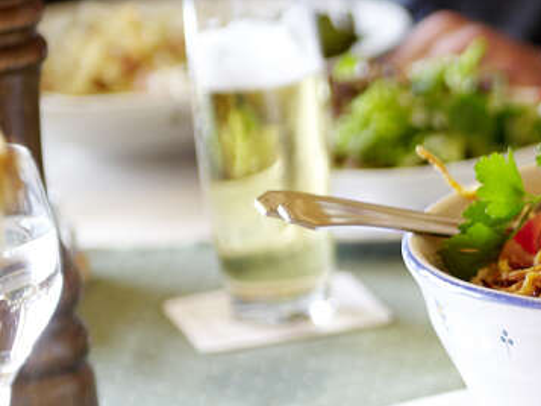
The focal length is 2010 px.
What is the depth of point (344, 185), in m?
1.18
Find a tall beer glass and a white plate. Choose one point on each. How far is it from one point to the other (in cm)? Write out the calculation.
Tall beer glass: pixel (261, 128), depth ≈ 105.6 cm
White plate: pixel (171, 106), depth ≈ 135.2 cm
Difference in the image plane ≈ 8.7 cm
Depth difference = 135.2 - 105.6 = 29.6 cm
Total distance = √(difference in the image plane² + depth difference²) = √(8.7² + 29.6²) = 30.9 cm
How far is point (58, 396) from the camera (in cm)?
90.2
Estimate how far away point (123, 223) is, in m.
1.25
